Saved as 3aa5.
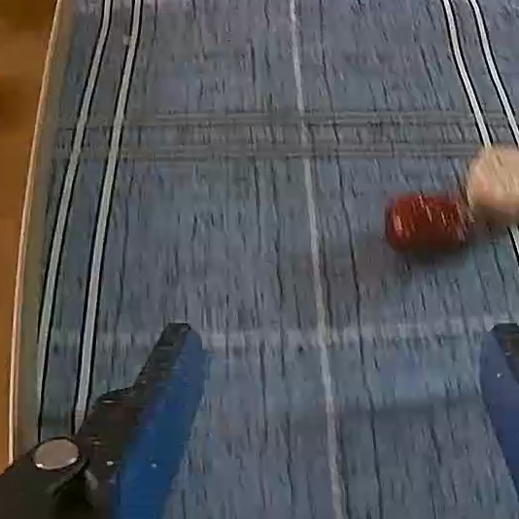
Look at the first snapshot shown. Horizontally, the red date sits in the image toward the right.
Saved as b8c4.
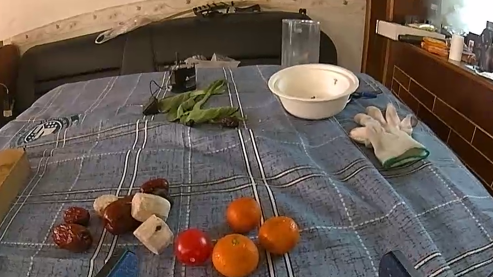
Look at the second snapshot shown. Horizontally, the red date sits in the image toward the left.
